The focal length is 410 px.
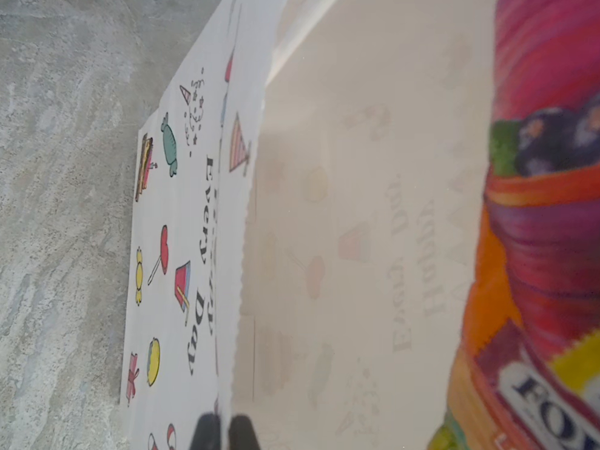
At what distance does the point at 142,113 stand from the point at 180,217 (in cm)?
20.9

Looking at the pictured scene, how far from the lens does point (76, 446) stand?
28.6cm

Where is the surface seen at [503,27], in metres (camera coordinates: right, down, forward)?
(0.035, -0.033, 0.077)

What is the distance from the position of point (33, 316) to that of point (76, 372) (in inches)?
2.04

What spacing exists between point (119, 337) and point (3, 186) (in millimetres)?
144

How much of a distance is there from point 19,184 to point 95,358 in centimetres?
14.1

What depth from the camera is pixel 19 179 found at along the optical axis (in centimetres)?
28.9

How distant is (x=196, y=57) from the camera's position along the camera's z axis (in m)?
0.163

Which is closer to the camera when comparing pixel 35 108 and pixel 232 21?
pixel 232 21

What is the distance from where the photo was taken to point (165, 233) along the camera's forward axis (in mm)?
202

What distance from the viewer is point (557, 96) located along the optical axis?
6.9cm

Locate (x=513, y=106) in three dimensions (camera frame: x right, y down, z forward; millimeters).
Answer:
(35, -19, 75)

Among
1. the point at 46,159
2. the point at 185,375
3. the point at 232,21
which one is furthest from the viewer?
the point at 46,159

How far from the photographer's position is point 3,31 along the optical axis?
297 millimetres

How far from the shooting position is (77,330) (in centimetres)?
29.6

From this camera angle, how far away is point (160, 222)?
217 millimetres

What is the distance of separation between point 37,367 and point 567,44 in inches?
13.39

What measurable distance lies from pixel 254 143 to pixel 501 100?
46mm

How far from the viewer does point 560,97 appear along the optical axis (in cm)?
6.9

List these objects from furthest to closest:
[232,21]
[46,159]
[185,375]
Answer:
[46,159], [185,375], [232,21]

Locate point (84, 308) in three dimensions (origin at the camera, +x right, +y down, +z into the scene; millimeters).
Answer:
(-170, 62, 300)
